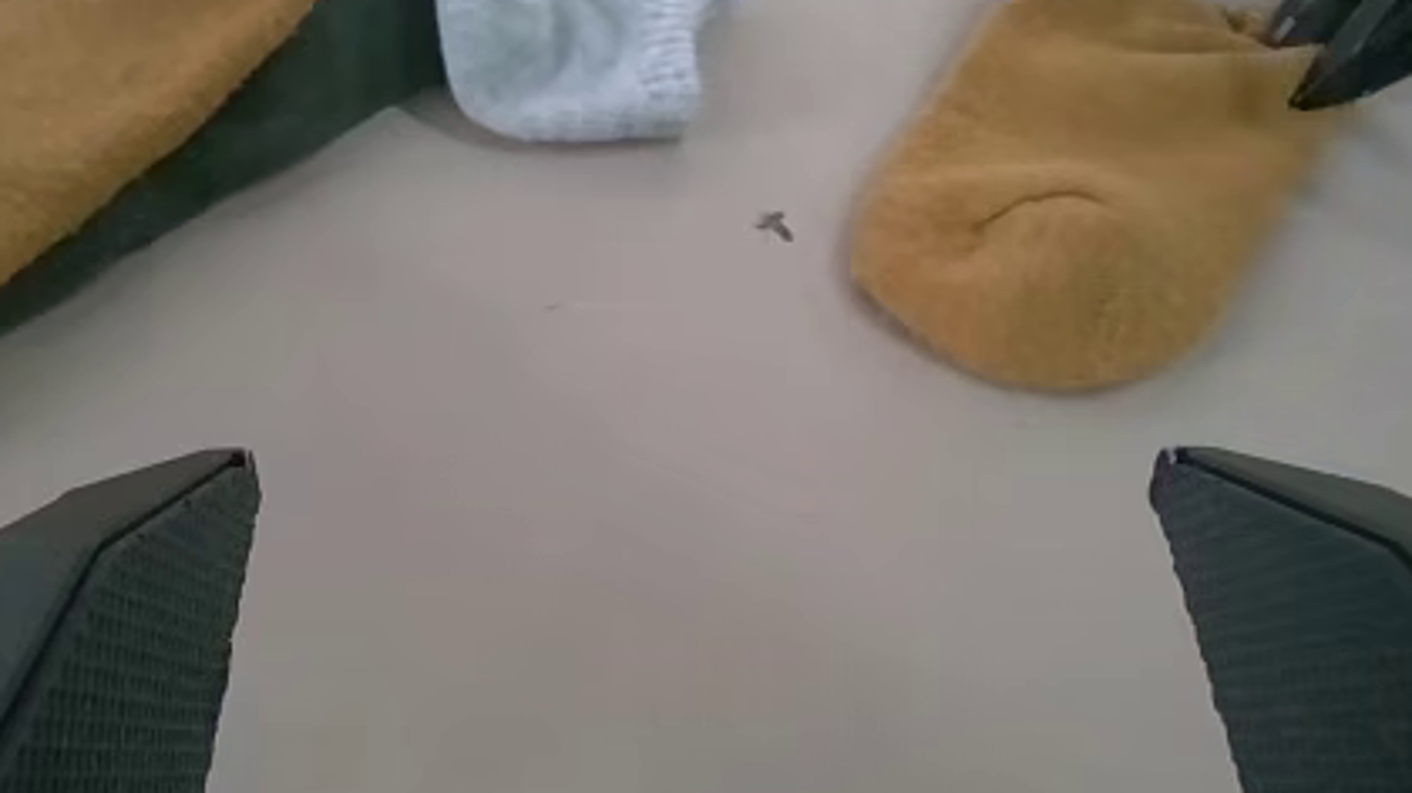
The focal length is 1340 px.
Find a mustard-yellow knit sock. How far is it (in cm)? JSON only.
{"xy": [1064, 226], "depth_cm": 24.5}
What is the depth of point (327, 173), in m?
0.25
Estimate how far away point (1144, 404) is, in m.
0.24
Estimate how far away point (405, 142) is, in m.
0.26
